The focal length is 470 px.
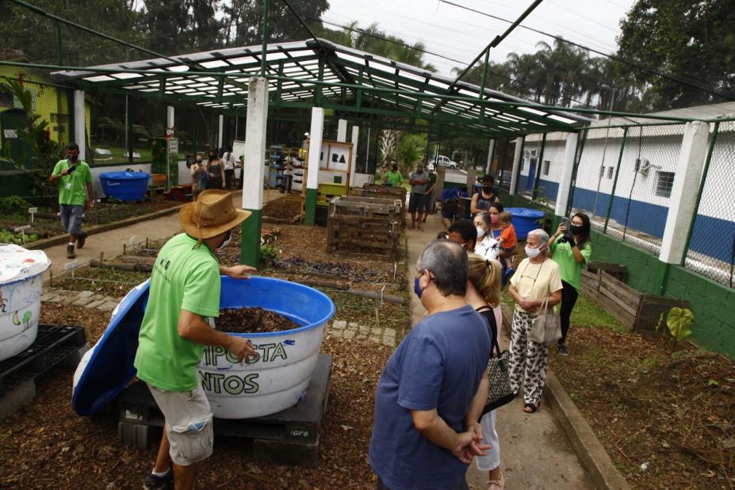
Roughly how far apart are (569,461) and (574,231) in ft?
7.89

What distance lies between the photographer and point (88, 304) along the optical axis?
5.84 metres

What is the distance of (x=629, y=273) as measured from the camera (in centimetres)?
821

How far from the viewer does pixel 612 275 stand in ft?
27.5

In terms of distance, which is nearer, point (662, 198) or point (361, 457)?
point (361, 457)

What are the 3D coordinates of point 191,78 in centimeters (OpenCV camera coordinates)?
(-503, -474, 1350)

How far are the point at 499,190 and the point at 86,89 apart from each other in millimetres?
14351

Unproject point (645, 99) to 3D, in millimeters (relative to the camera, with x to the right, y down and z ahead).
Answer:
(23371, -12253, 39812)

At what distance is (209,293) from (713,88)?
32.0 m

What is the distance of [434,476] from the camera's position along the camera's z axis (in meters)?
2.00

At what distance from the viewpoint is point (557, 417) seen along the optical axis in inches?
175

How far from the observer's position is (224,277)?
12.8 ft

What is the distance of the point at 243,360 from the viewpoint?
2803 mm

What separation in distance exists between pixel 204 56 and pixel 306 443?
10.8m

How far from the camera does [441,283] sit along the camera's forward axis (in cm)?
198

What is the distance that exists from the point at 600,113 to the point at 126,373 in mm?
6080

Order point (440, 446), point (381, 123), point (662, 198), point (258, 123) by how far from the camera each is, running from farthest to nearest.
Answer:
1. point (381, 123)
2. point (662, 198)
3. point (258, 123)
4. point (440, 446)

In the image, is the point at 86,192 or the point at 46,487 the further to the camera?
the point at 86,192

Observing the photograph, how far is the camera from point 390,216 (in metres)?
9.65

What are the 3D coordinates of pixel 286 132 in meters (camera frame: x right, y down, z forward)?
(-5.12, -7.16, 29.94)

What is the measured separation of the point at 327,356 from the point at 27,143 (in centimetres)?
1129

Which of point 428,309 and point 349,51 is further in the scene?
point 349,51

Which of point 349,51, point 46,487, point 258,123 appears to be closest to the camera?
point 46,487
